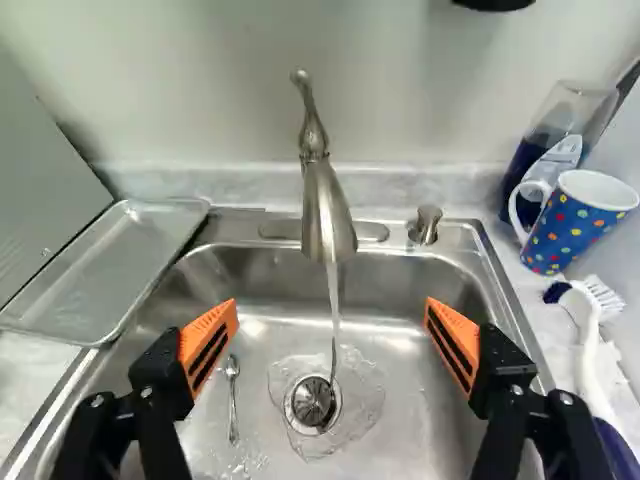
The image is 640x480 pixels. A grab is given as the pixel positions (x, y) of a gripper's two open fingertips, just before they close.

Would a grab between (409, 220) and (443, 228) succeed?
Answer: Yes

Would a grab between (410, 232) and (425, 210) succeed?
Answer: Yes

